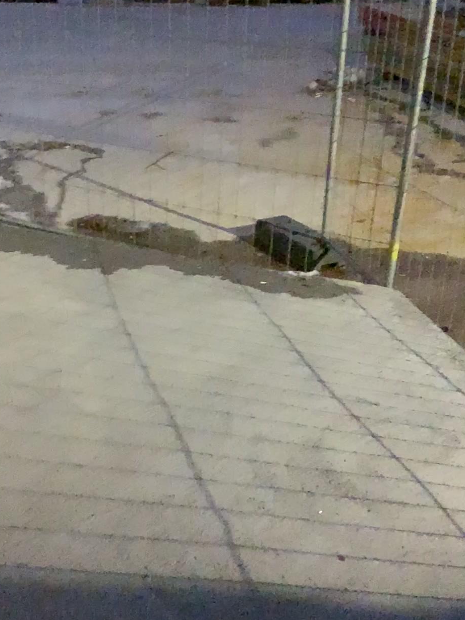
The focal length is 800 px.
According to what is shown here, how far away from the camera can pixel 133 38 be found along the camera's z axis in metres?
4.12

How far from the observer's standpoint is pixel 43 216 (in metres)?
4.88

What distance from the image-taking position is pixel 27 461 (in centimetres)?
251

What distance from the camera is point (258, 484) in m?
2.43

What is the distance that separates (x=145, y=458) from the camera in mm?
2545

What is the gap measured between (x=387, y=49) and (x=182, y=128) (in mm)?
1118

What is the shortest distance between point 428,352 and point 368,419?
0.63 metres

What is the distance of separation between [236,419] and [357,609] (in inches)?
37.3

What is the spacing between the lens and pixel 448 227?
3493mm

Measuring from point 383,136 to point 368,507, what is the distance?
7.53 ft

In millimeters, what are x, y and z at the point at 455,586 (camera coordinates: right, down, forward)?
(553, 687, 2030)

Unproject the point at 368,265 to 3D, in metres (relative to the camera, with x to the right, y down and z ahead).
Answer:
(0.70, -0.23, 4.18)

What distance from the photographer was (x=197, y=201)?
4.35m

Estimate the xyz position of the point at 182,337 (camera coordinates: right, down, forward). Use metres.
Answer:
(-0.21, 0.12, 3.42)

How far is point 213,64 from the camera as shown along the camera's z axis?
401 cm

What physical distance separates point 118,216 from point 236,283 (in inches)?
39.7

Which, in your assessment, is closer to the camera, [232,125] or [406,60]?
[406,60]

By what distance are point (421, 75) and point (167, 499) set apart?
7.39ft

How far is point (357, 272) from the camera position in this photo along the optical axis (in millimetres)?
4182
